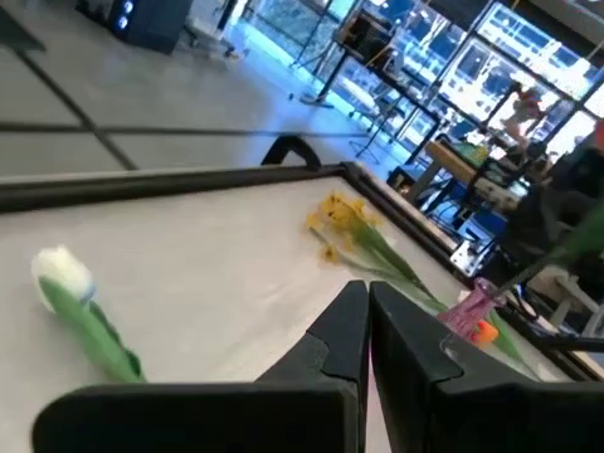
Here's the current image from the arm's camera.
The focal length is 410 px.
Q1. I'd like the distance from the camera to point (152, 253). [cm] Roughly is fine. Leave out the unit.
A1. 39

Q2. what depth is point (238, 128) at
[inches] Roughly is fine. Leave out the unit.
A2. 110

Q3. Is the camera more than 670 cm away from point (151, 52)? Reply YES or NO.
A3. NO

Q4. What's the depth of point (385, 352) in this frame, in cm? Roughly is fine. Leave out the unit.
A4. 8

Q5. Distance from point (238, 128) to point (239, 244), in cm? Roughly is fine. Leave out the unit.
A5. 245

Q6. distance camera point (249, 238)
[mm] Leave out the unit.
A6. 496

